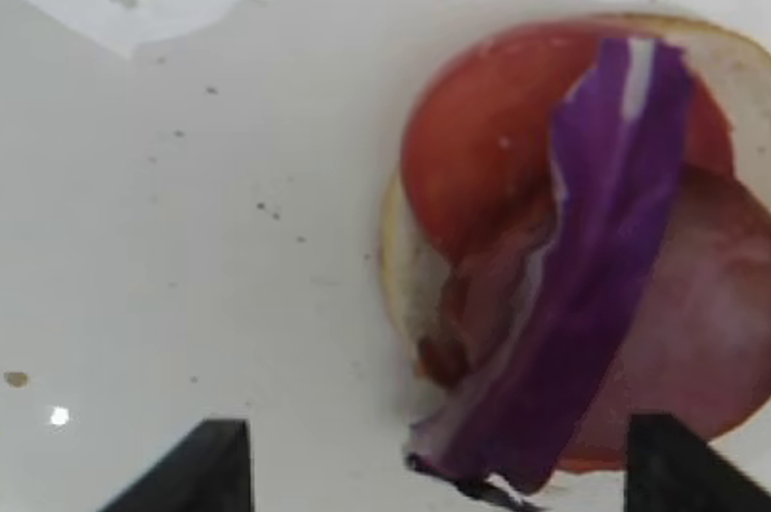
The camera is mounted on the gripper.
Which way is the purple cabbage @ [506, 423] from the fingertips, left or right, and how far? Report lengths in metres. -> 0.012 to the right
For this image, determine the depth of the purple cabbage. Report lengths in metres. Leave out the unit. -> 0.166
